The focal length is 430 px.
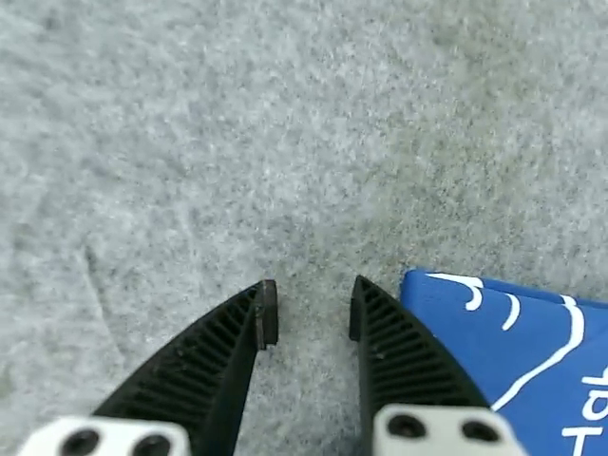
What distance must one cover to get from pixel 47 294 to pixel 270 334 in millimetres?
66

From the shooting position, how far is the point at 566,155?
0.505 feet

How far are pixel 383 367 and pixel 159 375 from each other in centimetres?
4.6

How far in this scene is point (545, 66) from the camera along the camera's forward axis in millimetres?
149

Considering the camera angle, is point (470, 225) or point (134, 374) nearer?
point (134, 374)

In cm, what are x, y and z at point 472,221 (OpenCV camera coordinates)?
(6.1, 0.0, 14.8)

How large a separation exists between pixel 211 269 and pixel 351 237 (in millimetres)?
46

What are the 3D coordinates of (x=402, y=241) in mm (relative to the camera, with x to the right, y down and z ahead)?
(36, 6, 144)

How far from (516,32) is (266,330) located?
12.8 centimetres

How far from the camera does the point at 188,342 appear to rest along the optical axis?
0.10 m

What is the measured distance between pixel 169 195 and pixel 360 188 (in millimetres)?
60

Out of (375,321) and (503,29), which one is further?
(503,29)

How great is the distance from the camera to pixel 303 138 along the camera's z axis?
0.14 metres

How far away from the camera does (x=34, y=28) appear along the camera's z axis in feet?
0.39

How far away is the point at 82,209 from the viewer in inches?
4.96

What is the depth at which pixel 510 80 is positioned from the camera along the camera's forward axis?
14.7 cm

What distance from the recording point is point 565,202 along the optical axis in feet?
0.51

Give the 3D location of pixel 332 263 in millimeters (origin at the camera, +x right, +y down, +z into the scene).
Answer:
(13, 13, 140)

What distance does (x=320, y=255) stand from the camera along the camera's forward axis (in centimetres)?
14.0

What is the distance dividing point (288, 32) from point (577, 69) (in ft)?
0.34

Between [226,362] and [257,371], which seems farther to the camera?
[257,371]
